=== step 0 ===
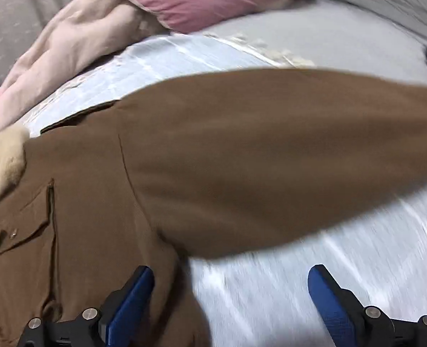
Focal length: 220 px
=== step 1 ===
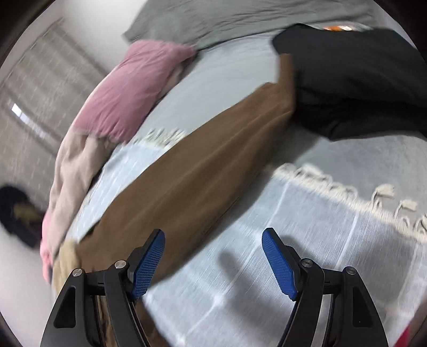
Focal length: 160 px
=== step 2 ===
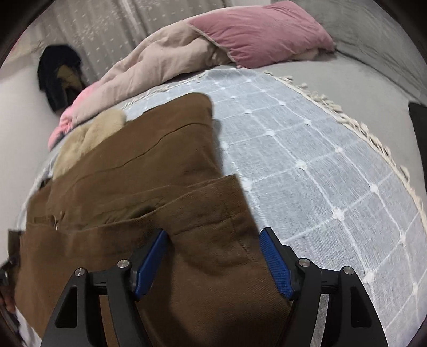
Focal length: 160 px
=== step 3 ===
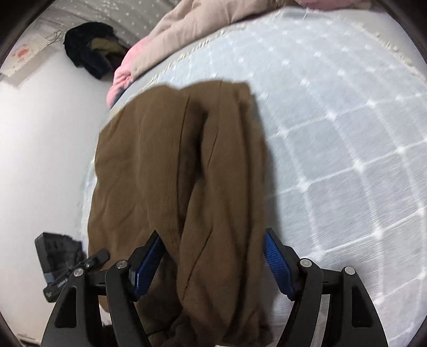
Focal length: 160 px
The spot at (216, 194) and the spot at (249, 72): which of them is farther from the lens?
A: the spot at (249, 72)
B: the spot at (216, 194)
A: the spot at (249, 72)
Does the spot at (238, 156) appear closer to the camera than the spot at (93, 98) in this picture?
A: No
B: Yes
B: Yes
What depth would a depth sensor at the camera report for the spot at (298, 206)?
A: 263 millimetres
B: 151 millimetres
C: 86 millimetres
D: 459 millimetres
B: 151 millimetres
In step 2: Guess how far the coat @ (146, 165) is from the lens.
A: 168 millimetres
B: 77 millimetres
A: 168 millimetres
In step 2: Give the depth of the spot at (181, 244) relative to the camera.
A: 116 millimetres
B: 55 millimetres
A: 116 millimetres
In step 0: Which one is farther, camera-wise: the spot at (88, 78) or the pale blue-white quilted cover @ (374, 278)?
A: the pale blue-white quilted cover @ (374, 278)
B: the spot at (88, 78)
B: the spot at (88, 78)
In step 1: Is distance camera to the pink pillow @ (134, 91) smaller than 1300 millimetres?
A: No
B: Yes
B: Yes
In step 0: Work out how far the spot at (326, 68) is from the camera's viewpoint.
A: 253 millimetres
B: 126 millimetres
A: 253 millimetres
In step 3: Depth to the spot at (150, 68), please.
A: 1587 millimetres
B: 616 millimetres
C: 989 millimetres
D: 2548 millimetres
B: 616 millimetres
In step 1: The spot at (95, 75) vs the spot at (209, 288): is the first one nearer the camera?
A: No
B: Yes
A: No
